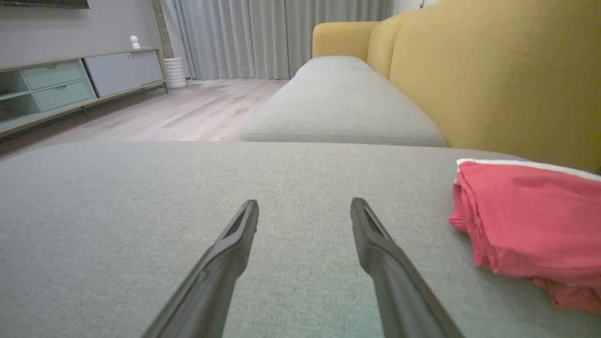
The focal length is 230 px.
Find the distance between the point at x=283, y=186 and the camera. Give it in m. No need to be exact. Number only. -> 0.28
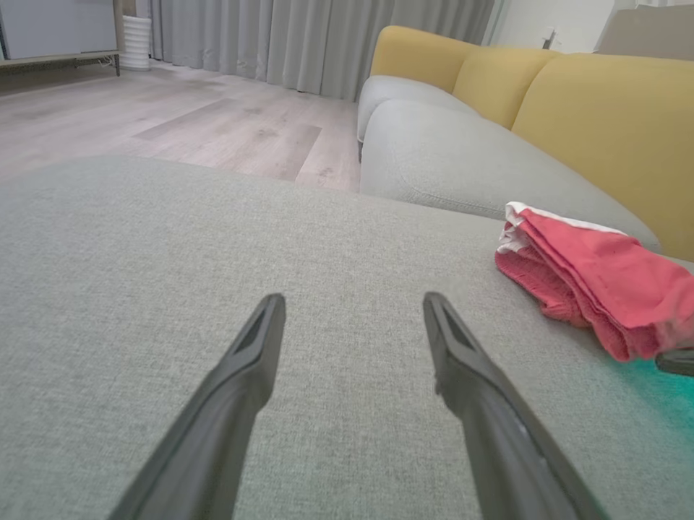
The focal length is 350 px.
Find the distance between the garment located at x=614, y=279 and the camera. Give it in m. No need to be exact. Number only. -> 0.24
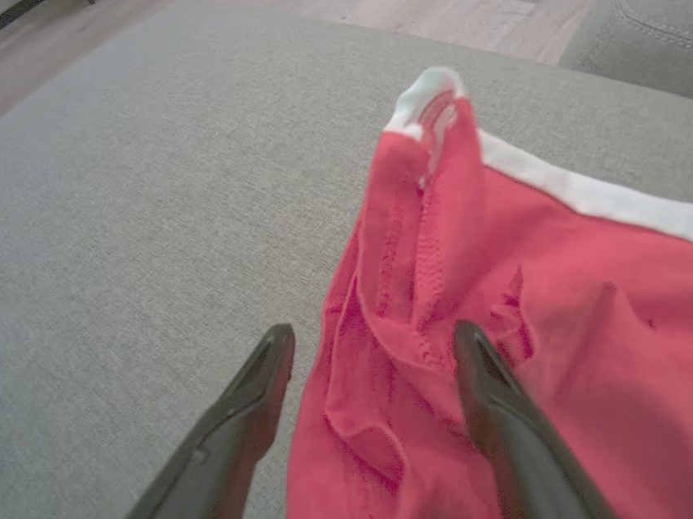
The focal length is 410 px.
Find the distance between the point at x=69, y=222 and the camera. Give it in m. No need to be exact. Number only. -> 0.26
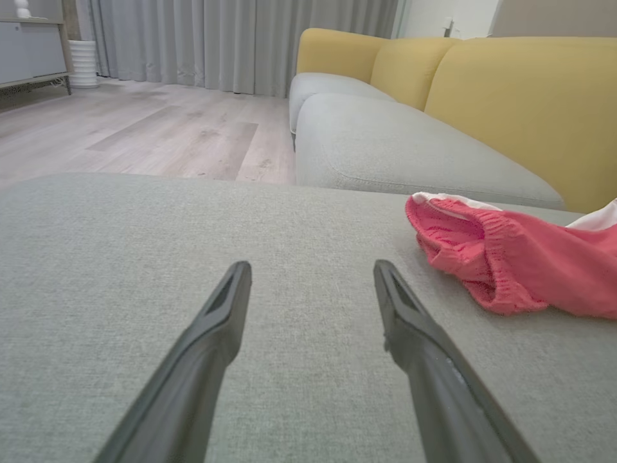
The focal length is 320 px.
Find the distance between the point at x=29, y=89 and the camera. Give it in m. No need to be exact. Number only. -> 2.39
